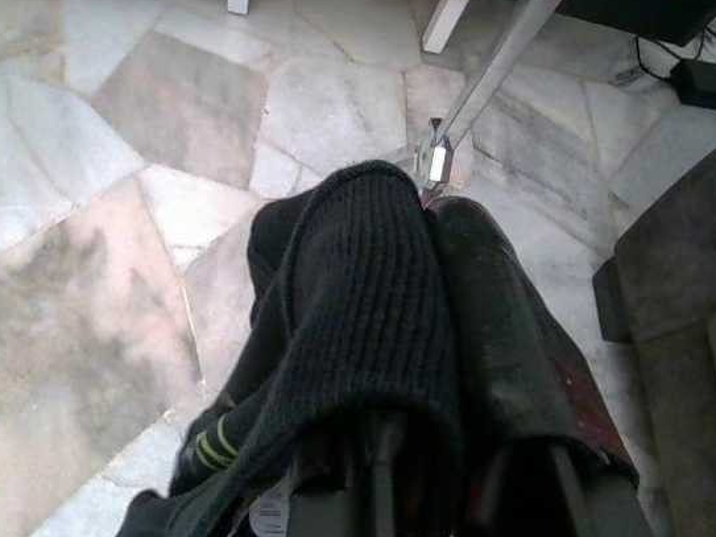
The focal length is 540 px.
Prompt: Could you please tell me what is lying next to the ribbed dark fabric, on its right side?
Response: A dark, smooth, worn-looking item with some red on it is next to the ribbed fabric.

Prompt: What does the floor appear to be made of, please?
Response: Irregular pieces of marble-like stone

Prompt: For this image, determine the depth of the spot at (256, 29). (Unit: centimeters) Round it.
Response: 100

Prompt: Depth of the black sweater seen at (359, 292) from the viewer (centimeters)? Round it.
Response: 6

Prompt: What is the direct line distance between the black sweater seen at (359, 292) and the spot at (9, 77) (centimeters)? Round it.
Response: 100

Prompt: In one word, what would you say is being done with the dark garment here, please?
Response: Holding

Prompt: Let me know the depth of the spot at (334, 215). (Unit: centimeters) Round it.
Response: 8

